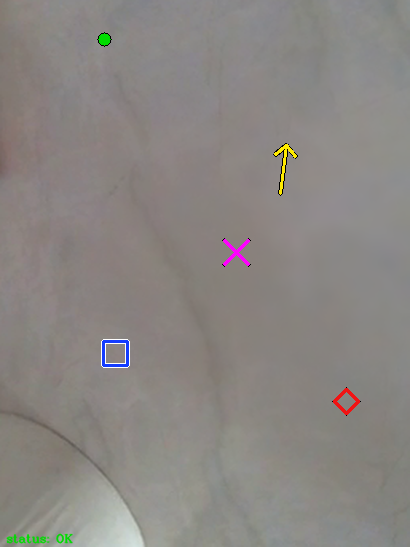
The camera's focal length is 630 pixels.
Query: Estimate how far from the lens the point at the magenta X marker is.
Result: It's 35.5 centimetres away.
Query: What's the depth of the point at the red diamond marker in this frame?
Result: Roughly 36.5 centimetres.
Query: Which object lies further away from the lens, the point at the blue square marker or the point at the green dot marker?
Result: The point at the blue square marker, by depth.
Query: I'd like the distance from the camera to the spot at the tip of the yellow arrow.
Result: Close to 31.3 centimetres.
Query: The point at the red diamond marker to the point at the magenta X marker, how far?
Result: Around 10.6 centimetres, point to point.
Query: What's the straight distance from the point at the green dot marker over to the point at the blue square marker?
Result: About 21.2 centimetres, straight-line.
